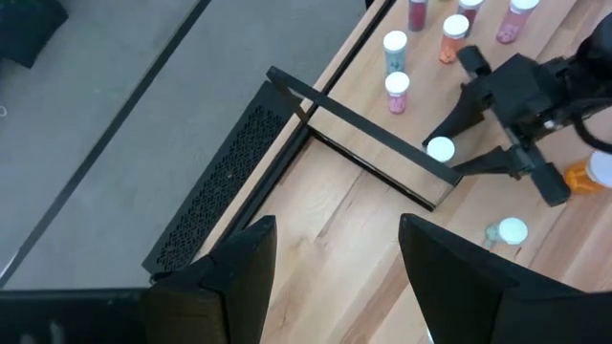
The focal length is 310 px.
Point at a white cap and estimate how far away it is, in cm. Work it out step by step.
Pixel: (441, 147)
Opposite edges: (428, 142), (453, 154)
Size in pixels = sqrt((453 - 428)^2 + (154 - 142)^2) = 28 px
Physical size: about 2.7 cm
Distance from the camera = focal length * physical size / size in pixels = 310 * 2.7 / 28 = 29.9 cm
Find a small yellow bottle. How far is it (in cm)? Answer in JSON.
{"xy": [589, 172], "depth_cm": 31.4}
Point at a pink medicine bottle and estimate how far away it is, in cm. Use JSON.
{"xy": [504, 33], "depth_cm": 37.4}
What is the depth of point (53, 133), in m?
1.816
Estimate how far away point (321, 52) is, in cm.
147.3
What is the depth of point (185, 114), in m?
1.595
